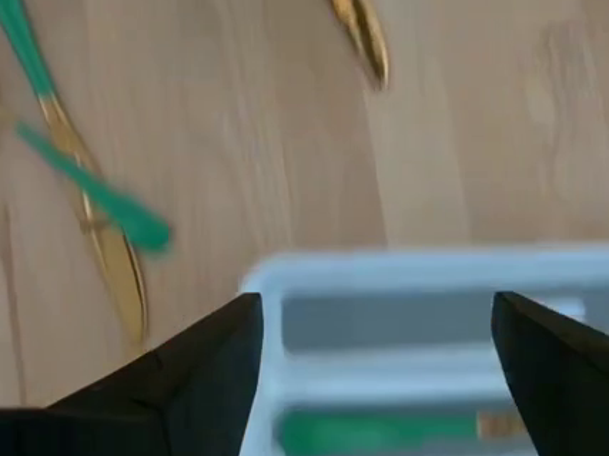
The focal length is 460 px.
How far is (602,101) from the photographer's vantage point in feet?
0.853

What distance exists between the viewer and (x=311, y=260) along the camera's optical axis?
0.193m

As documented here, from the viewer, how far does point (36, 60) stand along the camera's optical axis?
242 mm

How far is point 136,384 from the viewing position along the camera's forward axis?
0.063m

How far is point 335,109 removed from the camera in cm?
25.1

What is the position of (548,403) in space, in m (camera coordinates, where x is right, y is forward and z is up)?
(0.043, 0.078, -0.031)

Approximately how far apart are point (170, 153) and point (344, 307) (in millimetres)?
120

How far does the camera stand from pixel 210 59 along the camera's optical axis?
25.0cm

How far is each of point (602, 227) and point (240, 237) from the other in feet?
0.663

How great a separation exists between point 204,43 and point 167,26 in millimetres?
21

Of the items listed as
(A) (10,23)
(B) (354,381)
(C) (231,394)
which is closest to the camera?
(C) (231,394)

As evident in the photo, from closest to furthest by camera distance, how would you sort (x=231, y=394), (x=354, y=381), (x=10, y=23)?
(x=231, y=394)
(x=354, y=381)
(x=10, y=23)

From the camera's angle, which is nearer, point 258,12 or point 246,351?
point 246,351

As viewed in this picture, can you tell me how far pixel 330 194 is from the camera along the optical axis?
0.806 ft

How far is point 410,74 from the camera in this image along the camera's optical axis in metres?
0.255

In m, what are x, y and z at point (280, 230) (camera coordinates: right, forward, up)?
(-0.012, 0.242, -0.001)

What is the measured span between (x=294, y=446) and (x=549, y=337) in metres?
0.175

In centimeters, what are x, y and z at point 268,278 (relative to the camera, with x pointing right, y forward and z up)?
(-1.4, 19.4, -2.1)

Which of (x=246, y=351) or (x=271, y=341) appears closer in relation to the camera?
(x=246, y=351)

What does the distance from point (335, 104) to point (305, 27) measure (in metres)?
0.046

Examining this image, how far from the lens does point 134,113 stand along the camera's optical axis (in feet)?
0.804

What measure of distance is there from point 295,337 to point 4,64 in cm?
20.2

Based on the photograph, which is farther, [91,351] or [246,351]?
[91,351]
